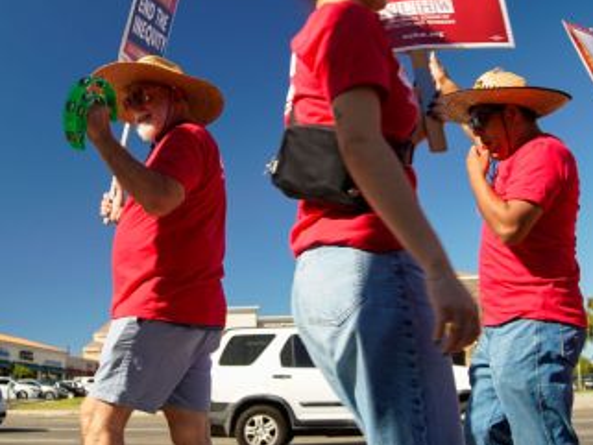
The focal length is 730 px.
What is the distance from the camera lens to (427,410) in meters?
1.55

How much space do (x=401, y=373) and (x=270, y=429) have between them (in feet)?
29.1

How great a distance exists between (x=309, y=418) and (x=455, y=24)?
7844mm

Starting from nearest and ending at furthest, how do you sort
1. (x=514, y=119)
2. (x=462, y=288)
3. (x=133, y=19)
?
(x=462, y=288)
(x=514, y=119)
(x=133, y=19)

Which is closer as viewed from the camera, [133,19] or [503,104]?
[503,104]

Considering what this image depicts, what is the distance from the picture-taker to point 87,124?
2.48 metres

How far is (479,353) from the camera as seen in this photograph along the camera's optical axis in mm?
3034

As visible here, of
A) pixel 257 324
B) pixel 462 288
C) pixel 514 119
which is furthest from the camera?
pixel 257 324

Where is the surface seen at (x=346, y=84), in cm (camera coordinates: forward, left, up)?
(156, -11, 30)

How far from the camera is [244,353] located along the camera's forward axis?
10.7 meters

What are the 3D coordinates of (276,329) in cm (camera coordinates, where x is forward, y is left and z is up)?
(1086, 30, -157)

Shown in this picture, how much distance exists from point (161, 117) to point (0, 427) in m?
15.2

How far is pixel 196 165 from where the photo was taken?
2905 mm

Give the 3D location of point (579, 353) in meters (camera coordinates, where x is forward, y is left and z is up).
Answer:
(2.68, -1.03, -0.48)

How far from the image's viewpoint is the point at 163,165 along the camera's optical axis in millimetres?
2825

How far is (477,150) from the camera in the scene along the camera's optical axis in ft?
10.1

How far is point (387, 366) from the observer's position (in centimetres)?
154

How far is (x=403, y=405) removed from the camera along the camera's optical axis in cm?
153

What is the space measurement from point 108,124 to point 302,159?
3.45 ft

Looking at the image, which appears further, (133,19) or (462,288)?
(133,19)

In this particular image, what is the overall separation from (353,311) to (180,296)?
1.44m

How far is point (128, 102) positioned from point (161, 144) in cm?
40

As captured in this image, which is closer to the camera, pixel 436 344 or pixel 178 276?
pixel 436 344
